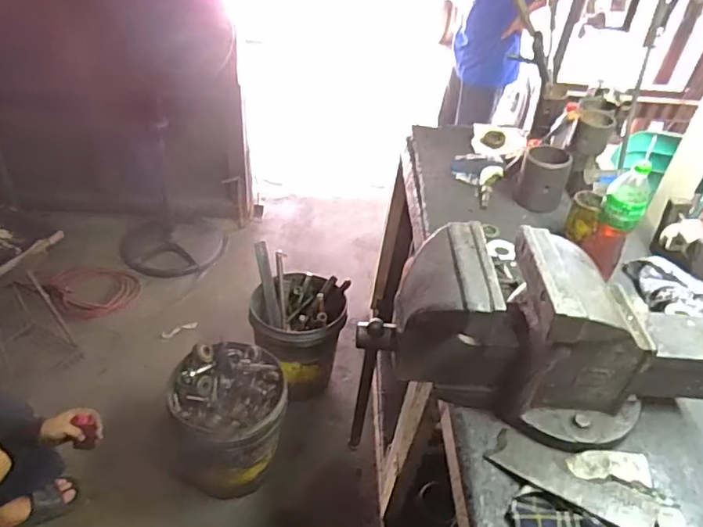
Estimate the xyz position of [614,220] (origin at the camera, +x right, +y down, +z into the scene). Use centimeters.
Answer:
(52.1, -8.5, 110.8)

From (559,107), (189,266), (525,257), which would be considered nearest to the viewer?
(525,257)

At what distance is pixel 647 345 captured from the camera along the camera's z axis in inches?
31.56

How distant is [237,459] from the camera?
4.827 ft

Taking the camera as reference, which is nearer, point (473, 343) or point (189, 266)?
point (473, 343)

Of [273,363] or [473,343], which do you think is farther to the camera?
[273,363]

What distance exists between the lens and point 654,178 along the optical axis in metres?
1.608

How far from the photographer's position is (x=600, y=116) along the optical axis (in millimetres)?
1332

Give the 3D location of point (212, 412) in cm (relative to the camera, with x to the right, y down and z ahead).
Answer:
(-36.4, 39.1, 146.5)

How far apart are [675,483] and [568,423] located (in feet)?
0.581

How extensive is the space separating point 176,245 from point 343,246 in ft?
2.434

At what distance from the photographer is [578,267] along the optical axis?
82.0cm

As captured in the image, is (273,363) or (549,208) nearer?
(549,208)

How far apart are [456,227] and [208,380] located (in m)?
0.911

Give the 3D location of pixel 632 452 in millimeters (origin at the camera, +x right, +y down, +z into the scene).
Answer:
(436, 294, 868)

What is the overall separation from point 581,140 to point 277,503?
1.267m

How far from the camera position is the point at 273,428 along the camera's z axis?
1518 mm

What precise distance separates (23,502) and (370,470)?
95.4cm

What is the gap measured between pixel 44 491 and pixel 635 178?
1.655m

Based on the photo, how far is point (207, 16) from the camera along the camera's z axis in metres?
2.086

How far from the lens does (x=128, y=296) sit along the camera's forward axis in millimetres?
2197

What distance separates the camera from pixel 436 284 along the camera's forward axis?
0.779 m

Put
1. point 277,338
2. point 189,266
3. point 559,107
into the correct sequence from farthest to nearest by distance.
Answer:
1. point 189,266
2. point 277,338
3. point 559,107
